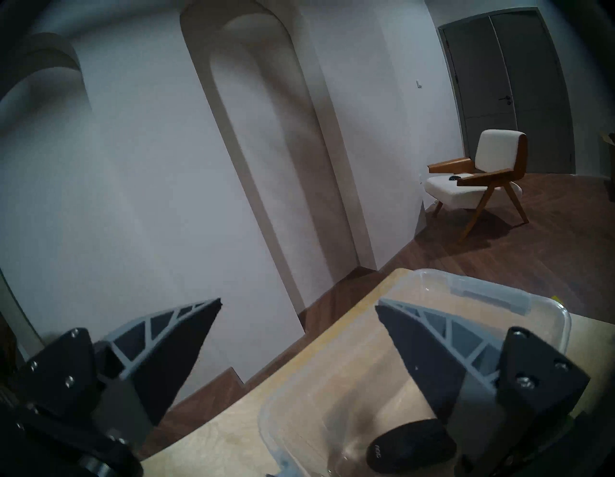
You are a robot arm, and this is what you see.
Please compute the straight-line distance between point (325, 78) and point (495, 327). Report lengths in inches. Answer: 63.9
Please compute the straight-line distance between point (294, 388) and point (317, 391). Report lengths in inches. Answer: 1.2
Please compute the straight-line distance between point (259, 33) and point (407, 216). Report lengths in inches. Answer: 72.3
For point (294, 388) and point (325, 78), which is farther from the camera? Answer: point (325, 78)
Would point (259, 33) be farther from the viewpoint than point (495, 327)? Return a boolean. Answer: True
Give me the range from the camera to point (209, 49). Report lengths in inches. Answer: 46.2
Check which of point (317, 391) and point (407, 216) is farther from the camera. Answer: point (407, 216)
